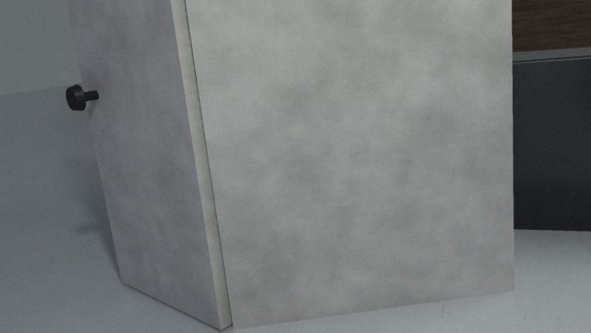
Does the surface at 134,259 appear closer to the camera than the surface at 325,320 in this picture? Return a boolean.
False
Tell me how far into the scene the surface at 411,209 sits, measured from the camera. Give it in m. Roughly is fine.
0.51 m.
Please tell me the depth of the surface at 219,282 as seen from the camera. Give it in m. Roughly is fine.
Around 0.51 m.
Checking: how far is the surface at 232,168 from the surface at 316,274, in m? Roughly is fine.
It's about 0.13 m.
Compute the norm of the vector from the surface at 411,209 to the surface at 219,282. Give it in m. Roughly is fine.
It comes to 0.19 m.
